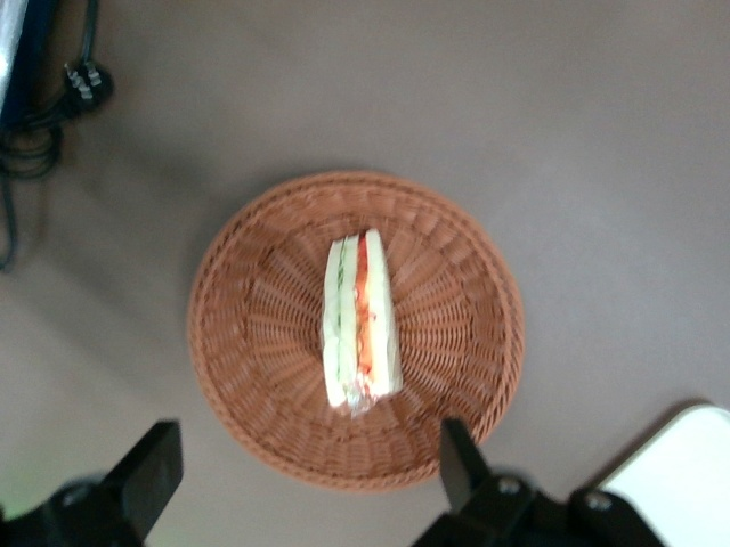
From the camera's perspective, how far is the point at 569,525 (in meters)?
0.101

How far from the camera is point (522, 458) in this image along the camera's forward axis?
1.492 feet

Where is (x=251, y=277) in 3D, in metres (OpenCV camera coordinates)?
(-0.110, -0.002, 0.415)

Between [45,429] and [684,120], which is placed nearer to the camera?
[684,120]

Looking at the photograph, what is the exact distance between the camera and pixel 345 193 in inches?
14.66

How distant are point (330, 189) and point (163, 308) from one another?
0.218m

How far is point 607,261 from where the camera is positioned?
408 millimetres

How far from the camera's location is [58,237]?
43.9cm

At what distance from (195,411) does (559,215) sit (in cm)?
41.5

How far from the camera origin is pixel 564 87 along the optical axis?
380 millimetres

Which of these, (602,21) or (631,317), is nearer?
(602,21)

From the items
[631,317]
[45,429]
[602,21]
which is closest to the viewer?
[602,21]

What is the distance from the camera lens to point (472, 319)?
0.414m

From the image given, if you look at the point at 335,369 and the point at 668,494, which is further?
the point at 668,494

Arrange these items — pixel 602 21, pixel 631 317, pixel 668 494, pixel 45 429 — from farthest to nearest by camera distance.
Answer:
1. pixel 45 429
2. pixel 668 494
3. pixel 631 317
4. pixel 602 21

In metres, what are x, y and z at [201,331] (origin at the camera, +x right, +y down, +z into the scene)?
(-0.150, 0.047, 0.398)

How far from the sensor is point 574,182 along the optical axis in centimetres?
39.6

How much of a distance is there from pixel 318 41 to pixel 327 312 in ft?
0.780

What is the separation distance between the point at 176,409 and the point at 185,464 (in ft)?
0.216

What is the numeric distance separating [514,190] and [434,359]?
0.566 feet

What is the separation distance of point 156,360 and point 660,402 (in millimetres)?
511

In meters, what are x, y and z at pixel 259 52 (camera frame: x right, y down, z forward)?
(-0.097, -0.202, 0.391)

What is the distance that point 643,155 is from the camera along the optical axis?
38.7 cm
